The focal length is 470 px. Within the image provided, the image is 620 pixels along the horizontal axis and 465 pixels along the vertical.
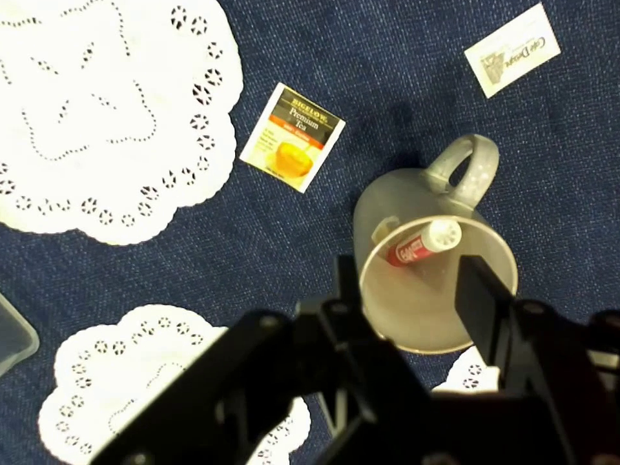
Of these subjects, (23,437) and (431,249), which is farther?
(23,437)

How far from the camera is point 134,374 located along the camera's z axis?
44.3cm

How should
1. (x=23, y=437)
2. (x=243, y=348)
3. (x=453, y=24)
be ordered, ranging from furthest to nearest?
(x=23, y=437)
(x=453, y=24)
(x=243, y=348)

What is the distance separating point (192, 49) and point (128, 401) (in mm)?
327

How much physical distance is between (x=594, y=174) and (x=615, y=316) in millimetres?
294

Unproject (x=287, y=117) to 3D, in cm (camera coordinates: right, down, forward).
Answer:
(-1.7, -8.4, 34.8)

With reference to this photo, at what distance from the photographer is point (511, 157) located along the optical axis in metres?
0.359

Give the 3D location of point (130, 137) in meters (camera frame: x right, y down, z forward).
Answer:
(-0.135, -0.071, 0.358)

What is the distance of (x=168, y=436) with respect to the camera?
0.083 metres

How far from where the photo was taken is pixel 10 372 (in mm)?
449

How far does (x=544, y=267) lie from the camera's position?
396 millimetres

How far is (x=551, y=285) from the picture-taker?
403 millimetres

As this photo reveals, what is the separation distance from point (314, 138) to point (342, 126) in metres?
0.023

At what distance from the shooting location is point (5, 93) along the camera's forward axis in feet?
1.144

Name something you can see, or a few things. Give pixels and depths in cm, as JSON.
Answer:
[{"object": "cup", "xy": [396, 193], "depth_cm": 30.4}, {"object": "navy-blue table", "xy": [581, 194], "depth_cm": 37.1}]

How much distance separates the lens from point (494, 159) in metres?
0.254

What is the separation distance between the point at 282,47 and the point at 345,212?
0.132m
